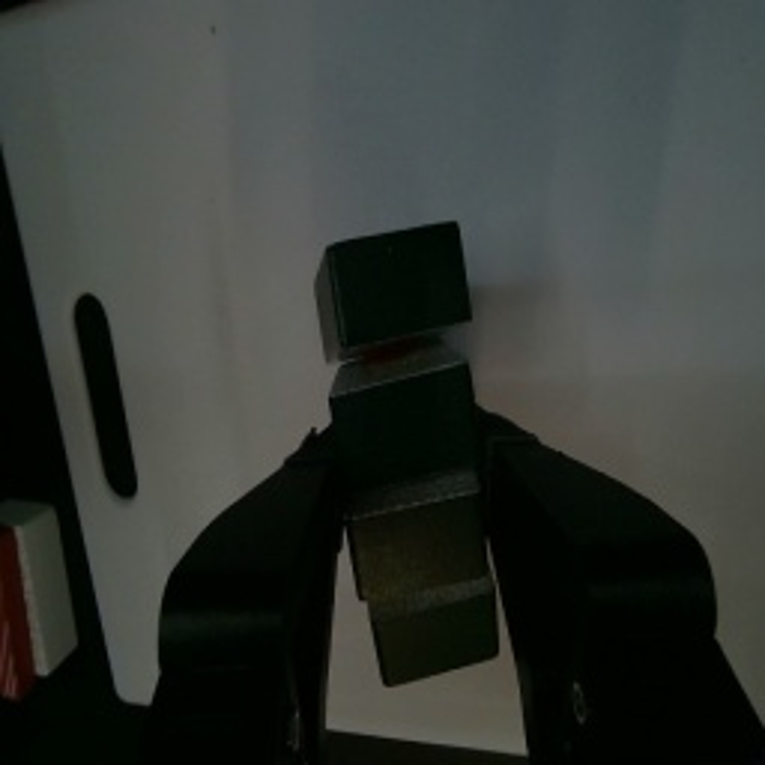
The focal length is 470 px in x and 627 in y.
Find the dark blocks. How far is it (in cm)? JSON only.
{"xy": [398, 300], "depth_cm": 11.2}
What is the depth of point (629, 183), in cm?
16.3
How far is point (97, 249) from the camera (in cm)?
21.3
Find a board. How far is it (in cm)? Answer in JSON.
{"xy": [506, 121], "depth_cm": 16.8}
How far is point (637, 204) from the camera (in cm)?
16.3
